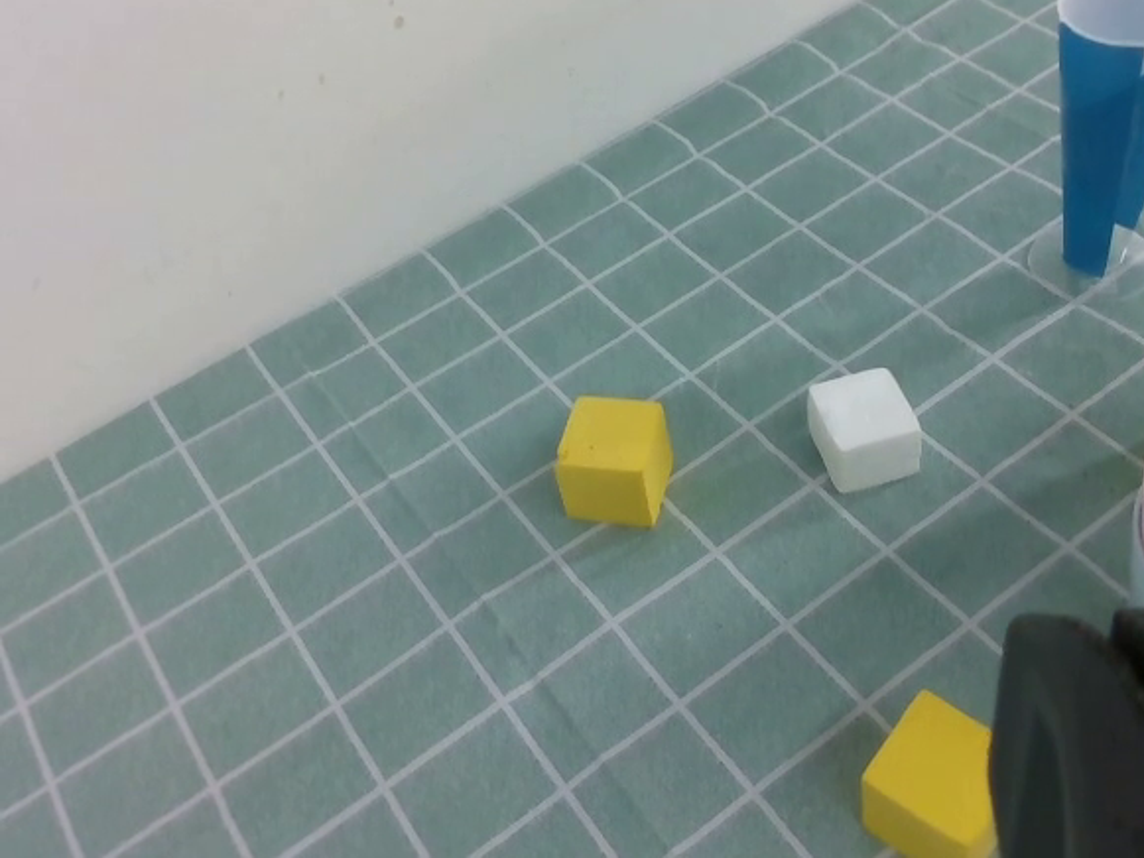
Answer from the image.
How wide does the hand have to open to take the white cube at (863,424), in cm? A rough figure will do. 4 centimetres
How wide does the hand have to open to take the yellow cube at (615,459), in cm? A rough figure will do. 5 centimetres
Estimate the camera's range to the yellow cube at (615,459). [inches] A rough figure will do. 18 inches
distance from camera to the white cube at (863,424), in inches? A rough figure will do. 18 inches
